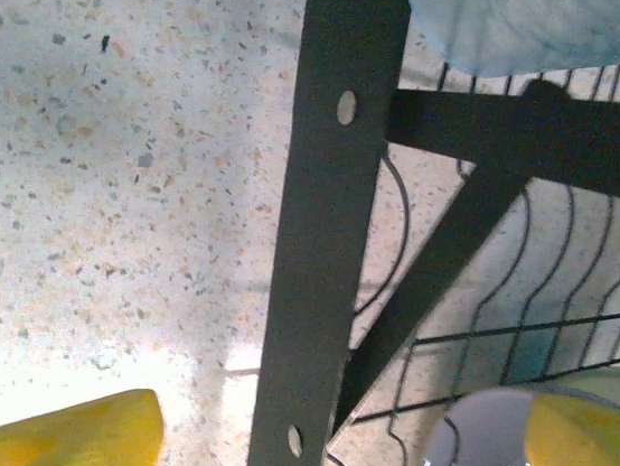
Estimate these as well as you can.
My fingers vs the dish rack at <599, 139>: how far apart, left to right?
Right: 1.4 inches
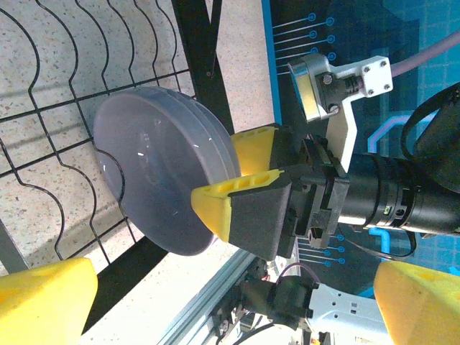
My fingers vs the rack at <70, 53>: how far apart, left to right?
Left: 6.3 inches
